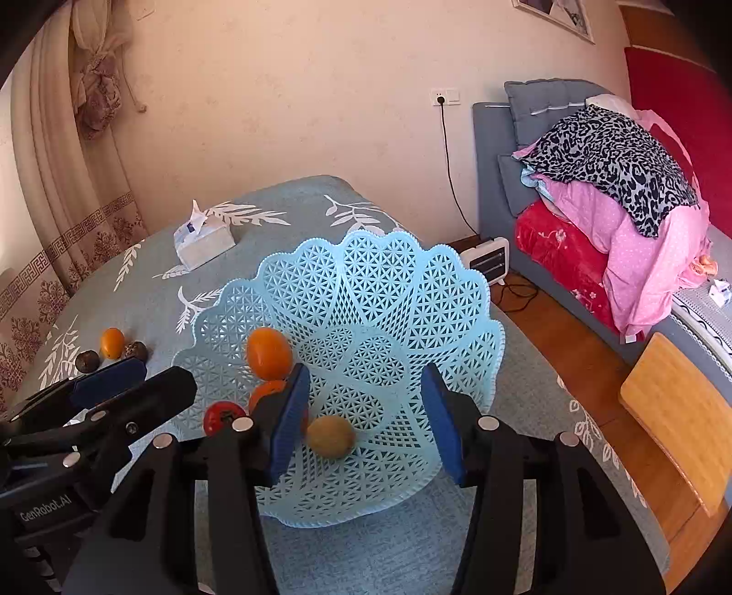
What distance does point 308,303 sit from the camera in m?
0.24

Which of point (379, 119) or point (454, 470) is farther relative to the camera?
point (379, 119)

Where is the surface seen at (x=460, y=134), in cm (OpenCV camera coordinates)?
(51.0, -86.9, 122.8)

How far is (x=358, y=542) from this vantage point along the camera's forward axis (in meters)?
0.10

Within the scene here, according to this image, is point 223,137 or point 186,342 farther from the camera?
point 223,137

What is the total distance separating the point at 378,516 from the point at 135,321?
0.40 m

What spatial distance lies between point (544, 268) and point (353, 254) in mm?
1268

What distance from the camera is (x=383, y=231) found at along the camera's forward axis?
342 millimetres

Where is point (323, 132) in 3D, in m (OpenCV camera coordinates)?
(-0.171, -0.726, 1.062)

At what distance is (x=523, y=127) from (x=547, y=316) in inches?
37.92

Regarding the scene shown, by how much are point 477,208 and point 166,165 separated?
1.64 metres

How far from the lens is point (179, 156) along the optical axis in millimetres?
898

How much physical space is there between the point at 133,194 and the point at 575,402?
4.913 ft

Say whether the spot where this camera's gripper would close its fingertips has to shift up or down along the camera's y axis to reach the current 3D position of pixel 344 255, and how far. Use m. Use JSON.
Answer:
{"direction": "up", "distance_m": 0.076}

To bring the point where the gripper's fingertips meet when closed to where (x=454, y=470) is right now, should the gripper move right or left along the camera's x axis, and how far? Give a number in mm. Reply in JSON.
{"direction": "right", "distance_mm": 25}

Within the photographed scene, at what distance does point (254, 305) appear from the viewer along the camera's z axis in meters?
0.23

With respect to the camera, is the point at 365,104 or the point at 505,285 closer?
the point at 365,104

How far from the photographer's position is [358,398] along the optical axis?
178 millimetres

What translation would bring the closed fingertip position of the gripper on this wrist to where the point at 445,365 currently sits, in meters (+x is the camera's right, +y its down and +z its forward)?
(0.049, 0.003, 0.035)

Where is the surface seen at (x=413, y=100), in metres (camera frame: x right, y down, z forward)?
(0.240, -0.946, 1.075)

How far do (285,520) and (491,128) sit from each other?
160.2 centimetres

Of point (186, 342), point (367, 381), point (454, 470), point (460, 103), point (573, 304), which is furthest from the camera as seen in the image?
point (460, 103)

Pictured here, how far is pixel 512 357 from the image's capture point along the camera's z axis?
18.3 centimetres

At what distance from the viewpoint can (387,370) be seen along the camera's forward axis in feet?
0.62

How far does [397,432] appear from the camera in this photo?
151mm

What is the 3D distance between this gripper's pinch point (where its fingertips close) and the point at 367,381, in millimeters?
61

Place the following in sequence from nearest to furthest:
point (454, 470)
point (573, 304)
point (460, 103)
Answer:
point (454, 470) → point (573, 304) → point (460, 103)
